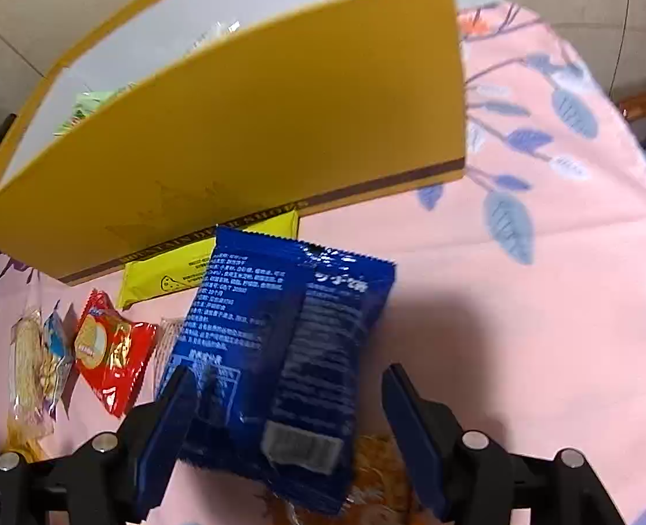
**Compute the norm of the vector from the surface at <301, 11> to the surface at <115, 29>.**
approximately 29.5 centimeters

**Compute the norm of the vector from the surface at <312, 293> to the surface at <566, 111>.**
approximately 21.0 centimeters

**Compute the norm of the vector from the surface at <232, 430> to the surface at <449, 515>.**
approximately 9.2 centimeters

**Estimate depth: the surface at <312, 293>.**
approximately 15.8 centimeters

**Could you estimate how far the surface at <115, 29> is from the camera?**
approximately 25.6 centimeters

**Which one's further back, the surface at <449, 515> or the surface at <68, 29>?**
the surface at <68, 29>

